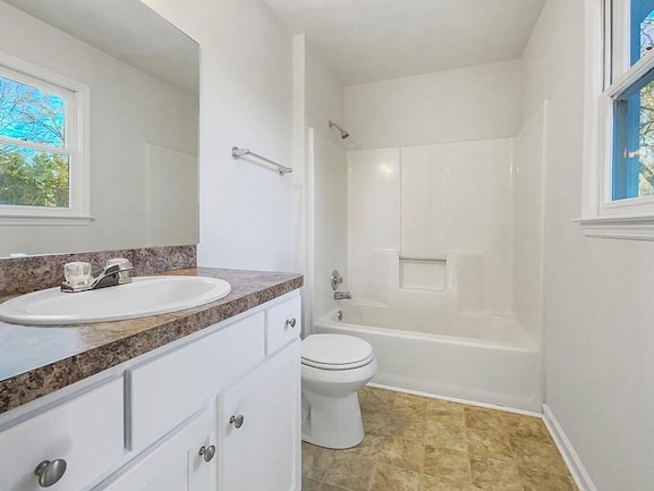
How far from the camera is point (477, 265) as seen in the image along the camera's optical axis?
2.54 m

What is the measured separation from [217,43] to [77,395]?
158 centimetres

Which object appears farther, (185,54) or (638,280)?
(185,54)

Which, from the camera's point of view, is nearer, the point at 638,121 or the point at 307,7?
the point at 638,121

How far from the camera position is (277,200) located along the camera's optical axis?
2032mm

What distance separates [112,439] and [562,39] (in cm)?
227

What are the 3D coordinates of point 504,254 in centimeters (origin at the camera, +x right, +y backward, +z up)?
(143, -247, -7)

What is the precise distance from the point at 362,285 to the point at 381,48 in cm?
191

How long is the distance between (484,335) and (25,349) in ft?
8.67

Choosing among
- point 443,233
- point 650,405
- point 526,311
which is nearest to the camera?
point 650,405

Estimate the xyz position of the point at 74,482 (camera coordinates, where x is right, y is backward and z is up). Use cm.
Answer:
(-35, -45, -33)

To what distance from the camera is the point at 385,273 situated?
279cm

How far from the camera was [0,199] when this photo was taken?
30.7 inches

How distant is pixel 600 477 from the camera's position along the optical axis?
111 cm

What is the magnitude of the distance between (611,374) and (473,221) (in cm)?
166

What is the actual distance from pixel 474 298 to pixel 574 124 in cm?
151

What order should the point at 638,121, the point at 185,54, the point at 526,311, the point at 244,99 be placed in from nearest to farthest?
the point at 638,121, the point at 185,54, the point at 244,99, the point at 526,311

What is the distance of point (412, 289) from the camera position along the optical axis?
8.91 ft

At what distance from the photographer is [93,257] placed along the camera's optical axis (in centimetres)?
98

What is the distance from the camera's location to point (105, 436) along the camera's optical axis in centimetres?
49

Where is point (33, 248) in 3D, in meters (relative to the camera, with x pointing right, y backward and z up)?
(-0.77, -0.85, -0.01)

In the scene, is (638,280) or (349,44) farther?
(349,44)

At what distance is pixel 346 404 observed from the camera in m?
1.54
